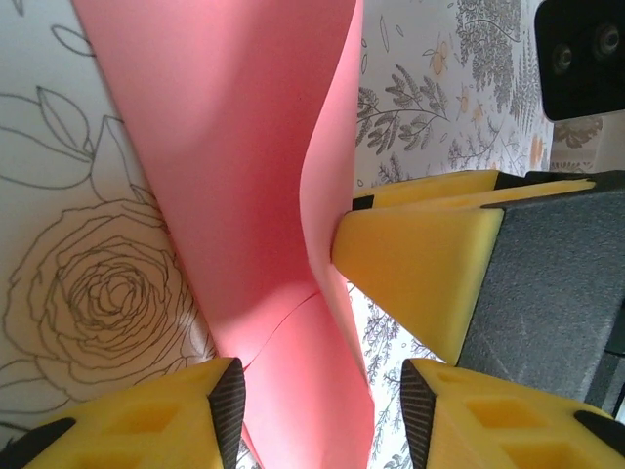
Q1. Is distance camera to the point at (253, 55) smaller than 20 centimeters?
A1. Yep

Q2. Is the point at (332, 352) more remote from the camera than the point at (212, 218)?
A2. Yep

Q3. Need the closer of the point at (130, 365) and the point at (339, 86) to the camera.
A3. point at (130, 365)

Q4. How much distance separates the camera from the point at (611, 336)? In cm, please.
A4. 8.7

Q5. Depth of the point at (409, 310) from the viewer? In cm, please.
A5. 8.8

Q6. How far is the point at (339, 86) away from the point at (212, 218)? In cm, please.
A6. 5.6

